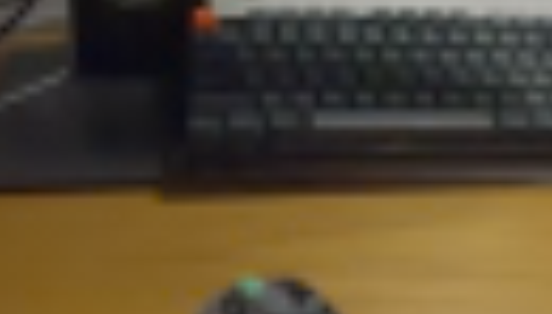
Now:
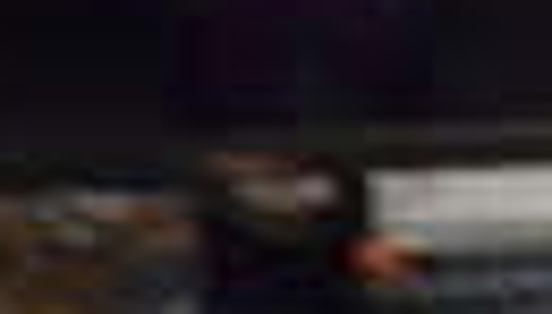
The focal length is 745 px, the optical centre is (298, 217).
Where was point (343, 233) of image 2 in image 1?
[183, 6]
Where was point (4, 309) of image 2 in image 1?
out of view
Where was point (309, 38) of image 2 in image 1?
out of view
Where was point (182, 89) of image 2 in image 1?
out of view
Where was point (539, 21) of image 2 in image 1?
out of view
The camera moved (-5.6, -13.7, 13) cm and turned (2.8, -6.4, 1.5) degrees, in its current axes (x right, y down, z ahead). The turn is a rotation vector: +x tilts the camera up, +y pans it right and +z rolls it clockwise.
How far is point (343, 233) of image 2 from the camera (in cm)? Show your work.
Match in image 1: (183, 6)
Lens distortion: too large to triangulate
Depth ≈ 41.1 cm
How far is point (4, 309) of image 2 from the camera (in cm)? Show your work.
Match in image 1: out of view, so can't triangulate
Depth ≈ 48.5 cm
